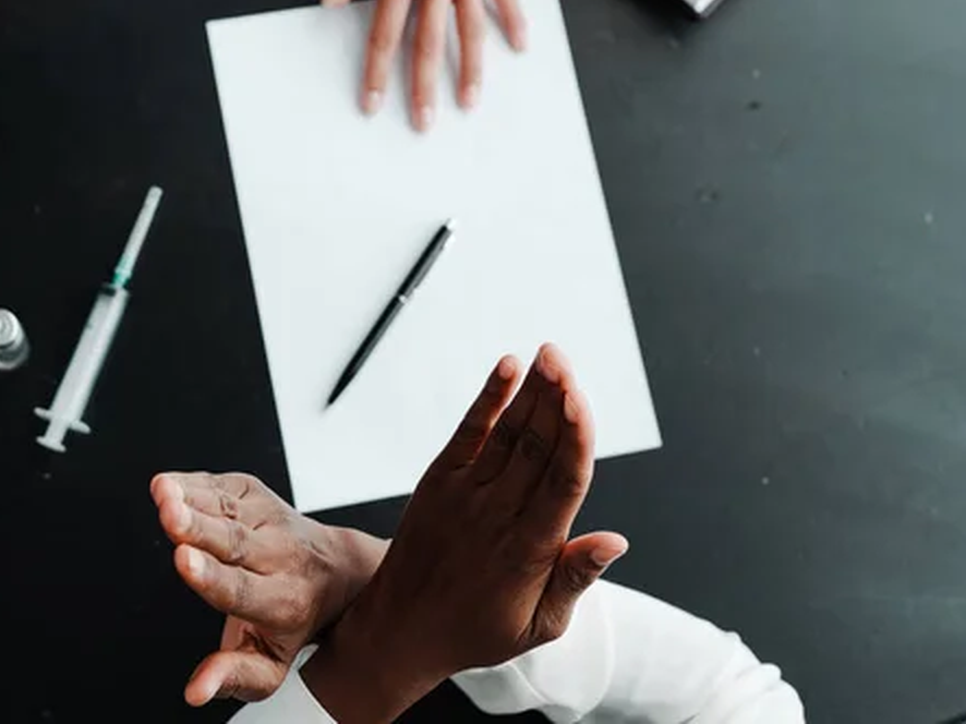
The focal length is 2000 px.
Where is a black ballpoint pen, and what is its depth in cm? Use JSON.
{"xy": [395, 306], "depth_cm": 118.6}
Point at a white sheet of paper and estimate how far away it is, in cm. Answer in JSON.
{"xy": [387, 216], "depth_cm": 120.2}
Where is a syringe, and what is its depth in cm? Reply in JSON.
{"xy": [94, 339], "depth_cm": 117.5}
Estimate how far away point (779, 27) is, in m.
1.233
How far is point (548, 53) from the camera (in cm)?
122.7
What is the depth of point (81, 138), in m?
1.204
